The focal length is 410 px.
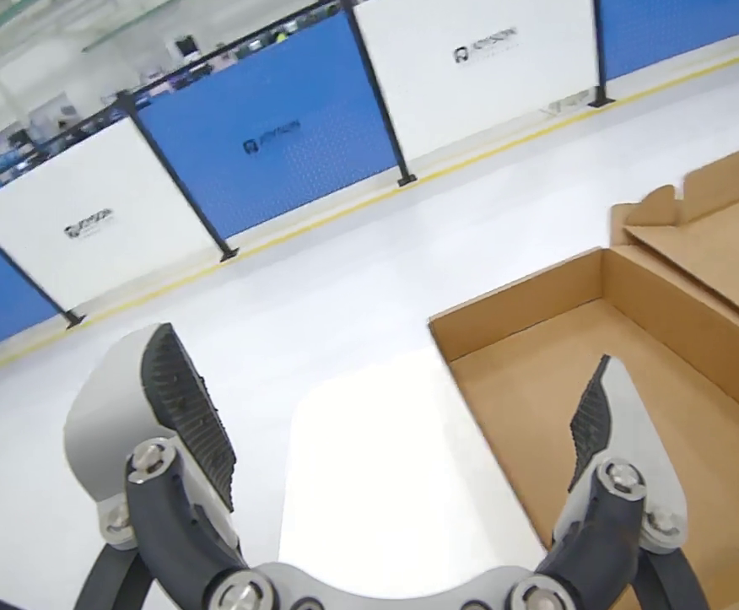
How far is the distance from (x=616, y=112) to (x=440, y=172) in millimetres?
1098

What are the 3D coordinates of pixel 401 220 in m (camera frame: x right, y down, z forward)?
(0.183, -0.483, 2.365)

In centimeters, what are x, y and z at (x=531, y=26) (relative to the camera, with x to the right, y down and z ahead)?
(90.3, -155.9, 227.7)

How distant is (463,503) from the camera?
0.323 metres

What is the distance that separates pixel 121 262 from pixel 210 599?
336.9cm

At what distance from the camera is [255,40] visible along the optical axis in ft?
7.793

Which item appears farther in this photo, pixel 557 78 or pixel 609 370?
pixel 557 78

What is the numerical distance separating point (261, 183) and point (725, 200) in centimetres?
271.4

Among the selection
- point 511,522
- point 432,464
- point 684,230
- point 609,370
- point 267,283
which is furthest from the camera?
point 267,283

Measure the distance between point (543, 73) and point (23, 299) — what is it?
3827 millimetres

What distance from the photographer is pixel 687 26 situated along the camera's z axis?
234.0 cm

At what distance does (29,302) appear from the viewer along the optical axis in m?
2.911

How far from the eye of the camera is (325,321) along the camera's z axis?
187.9 cm

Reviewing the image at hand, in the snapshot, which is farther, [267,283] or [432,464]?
[267,283]

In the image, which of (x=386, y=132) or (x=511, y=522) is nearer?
(x=511, y=522)

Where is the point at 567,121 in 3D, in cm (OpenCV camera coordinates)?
(125.9, -116.6, 257.4)

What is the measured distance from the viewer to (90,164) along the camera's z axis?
102.40 inches

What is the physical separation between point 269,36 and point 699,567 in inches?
111.68

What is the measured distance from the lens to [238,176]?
2.759m

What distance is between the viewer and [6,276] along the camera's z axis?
2.787 metres

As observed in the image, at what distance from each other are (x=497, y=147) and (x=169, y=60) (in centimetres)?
263.6

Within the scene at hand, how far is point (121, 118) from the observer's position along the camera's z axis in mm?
2534

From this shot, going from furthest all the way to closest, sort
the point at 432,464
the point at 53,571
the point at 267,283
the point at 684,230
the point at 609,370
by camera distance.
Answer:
1. the point at 267,283
2. the point at 53,571
3. the point at 684,230
4. the point at 432,464
5. the point at 609,370
